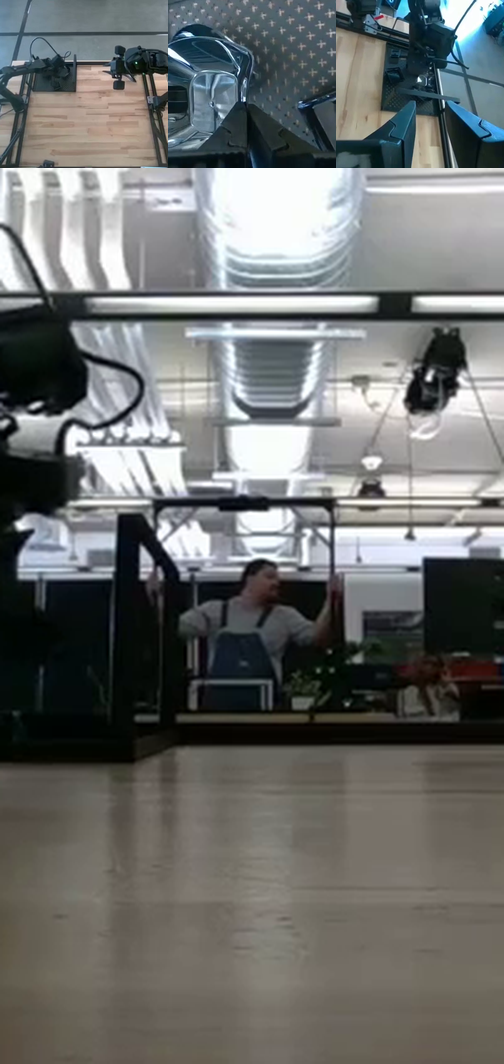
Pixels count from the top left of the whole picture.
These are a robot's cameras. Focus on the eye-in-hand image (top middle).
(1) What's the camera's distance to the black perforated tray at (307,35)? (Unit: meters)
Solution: Roughly 0.170 m.
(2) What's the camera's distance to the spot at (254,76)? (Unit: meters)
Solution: Roughly 0.191 m.
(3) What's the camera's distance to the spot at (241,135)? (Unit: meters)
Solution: Roughly 0.069 m.
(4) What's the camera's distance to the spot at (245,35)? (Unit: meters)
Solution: Roughly 0.185 m.
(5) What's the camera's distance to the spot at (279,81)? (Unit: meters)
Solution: Roughly 0.185 m.
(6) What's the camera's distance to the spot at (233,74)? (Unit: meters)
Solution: Roughly 0.128 m.
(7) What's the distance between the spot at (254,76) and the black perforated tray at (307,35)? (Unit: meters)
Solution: approx 0.061 m
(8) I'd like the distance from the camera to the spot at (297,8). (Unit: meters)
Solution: 0.167 m or so.
